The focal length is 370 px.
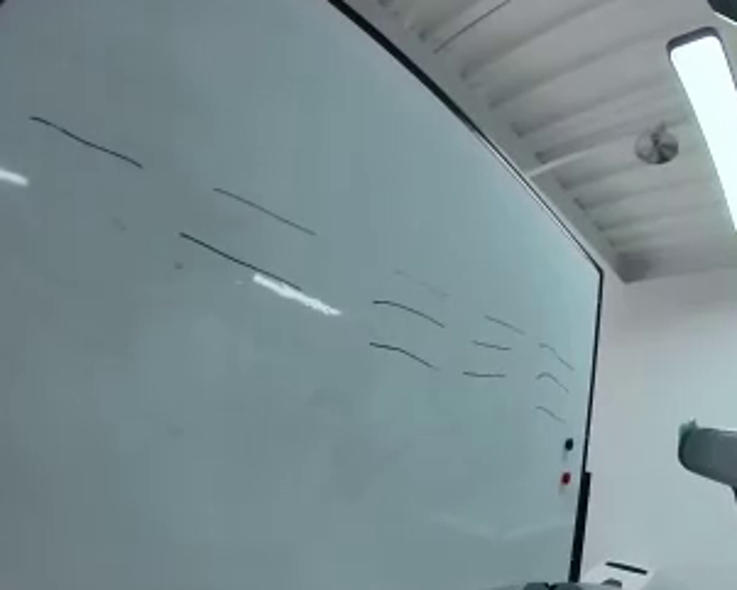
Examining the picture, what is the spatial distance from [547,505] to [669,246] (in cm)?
239.4

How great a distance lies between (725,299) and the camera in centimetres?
170.5

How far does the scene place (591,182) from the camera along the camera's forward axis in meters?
1.964

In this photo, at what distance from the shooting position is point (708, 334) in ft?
5.623

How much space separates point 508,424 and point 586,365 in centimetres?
34.8

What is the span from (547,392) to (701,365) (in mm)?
1984

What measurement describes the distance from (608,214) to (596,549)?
2.290 metres

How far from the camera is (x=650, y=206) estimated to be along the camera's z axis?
1.885m

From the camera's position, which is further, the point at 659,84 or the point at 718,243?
the point at 718,243

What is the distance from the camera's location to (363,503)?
1.392 ft

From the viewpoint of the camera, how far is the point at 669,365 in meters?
1.841

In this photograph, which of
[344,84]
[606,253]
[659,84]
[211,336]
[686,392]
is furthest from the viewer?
[606,253]

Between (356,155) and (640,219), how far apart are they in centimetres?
228.9

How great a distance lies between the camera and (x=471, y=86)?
1771 mm

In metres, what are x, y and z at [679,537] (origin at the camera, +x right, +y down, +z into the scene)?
(1.727, 1.401, 1.308)

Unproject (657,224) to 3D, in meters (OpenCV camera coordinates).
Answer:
(1.796, -0.584, 1.960)

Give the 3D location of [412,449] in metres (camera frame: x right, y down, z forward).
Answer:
(0.050, 0.207, 0.480)

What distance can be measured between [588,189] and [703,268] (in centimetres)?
104.6

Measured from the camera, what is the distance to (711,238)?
1.814 metres

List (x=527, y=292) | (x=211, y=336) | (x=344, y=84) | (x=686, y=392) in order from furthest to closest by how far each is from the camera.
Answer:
(x=686, y=392) > (x=527, y=292) > (x=344, y=84) > (x=211, y=336)

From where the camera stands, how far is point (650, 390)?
6.150 feet

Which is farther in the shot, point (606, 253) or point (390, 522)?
point (606, 253)

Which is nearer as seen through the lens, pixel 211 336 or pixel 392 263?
pixel 211 336
